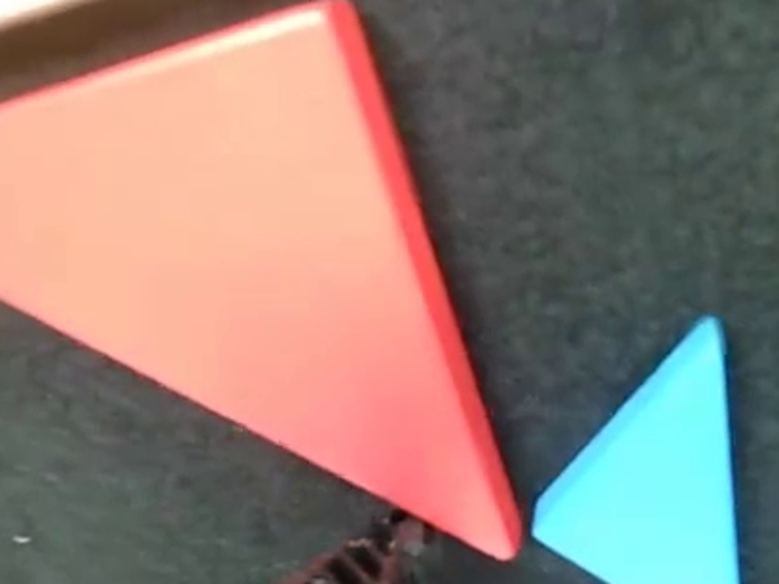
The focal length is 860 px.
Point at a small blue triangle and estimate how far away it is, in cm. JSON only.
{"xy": [652, 501], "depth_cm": 12.1}
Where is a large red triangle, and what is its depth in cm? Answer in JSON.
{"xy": [220, 245], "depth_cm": 10.6}
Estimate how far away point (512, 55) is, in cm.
9.8
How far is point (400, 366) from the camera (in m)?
0.11
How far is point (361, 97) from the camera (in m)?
0.10
